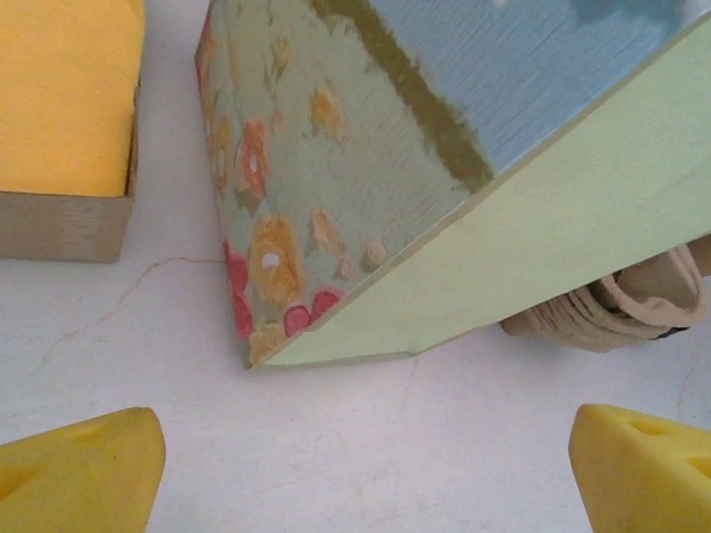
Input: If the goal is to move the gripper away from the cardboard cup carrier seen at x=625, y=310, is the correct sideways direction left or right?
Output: left
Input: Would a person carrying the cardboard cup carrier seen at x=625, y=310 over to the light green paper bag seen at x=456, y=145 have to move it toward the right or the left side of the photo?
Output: left
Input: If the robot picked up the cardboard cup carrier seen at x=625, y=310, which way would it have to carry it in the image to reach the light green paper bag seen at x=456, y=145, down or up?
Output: up
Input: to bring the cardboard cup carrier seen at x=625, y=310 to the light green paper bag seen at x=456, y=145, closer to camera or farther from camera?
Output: closer
